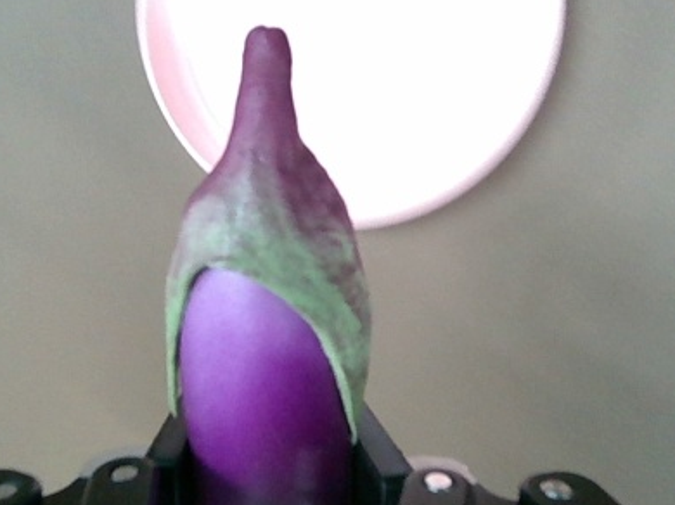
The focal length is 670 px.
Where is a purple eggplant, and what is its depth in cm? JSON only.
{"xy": [269, 305], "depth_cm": 10.5}
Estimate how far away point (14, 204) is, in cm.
40.1
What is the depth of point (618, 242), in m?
0.307
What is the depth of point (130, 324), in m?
0.389
